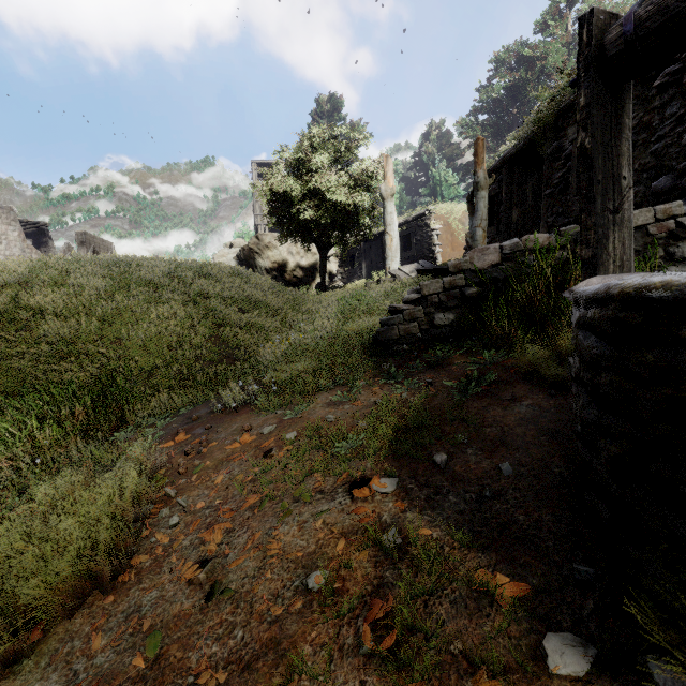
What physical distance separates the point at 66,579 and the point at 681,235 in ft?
15.9

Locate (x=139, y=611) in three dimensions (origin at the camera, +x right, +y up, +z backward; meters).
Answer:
(-0.82, -1.08, -1.38)

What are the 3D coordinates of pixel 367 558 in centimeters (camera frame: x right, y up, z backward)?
(9, -82, -131)

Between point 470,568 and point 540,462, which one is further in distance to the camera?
point 540,462

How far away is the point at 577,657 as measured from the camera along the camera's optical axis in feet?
2.85

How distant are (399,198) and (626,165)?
1373 inches

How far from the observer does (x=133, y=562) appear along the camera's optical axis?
164 cm

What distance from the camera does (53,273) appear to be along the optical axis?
5941 millimetres

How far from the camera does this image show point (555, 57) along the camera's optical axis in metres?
19.1

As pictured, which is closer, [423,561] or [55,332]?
[423,561]

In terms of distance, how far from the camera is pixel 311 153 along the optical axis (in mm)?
14586

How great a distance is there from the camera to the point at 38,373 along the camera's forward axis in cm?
458

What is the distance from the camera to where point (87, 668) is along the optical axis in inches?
47.9

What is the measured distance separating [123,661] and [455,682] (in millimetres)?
1126

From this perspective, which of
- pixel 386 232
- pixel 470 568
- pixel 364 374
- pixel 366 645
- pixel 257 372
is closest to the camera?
pixel 366 645

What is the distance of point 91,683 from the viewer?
116 centimetres

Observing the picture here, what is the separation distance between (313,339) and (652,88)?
4.94 meters

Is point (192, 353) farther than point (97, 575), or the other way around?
point (192, 353)

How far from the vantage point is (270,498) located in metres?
1.85

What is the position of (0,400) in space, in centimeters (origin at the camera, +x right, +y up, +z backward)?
(-429, -72, -430)

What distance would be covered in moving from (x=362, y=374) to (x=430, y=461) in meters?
1.34

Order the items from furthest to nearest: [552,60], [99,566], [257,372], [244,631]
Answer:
[552,60]
[257,372]
[99,566]
[244,631]

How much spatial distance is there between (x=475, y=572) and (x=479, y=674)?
0.31 m
